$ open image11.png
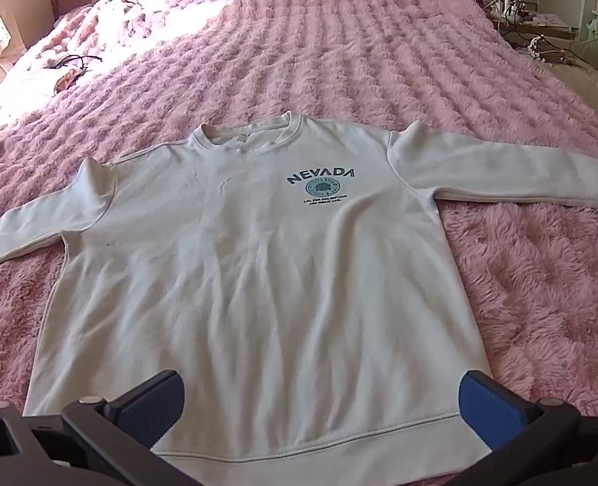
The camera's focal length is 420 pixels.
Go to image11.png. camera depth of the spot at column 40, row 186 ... 67.8 cm
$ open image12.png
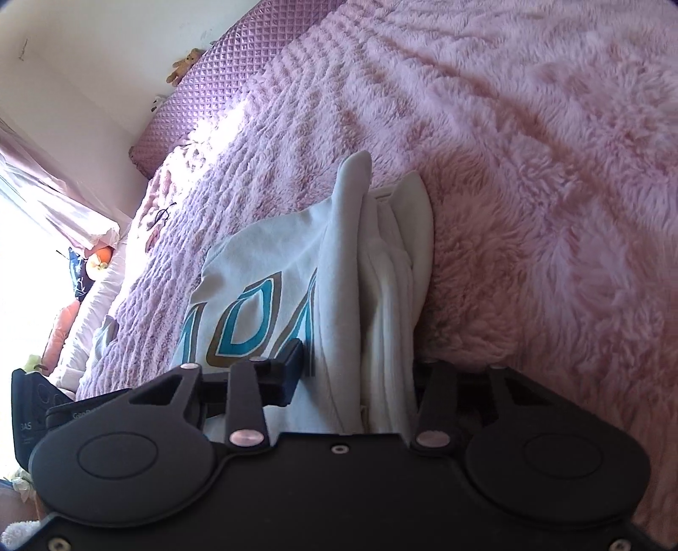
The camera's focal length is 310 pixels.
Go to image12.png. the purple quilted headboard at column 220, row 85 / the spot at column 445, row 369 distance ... 201.4 cm
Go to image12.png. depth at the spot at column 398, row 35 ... 50.2 cm
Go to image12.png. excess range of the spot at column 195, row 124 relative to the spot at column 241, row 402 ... 163.2 cm
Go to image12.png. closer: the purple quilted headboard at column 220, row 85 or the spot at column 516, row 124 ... The spot at column 516, row 124
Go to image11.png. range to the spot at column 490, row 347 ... 36.9 cm
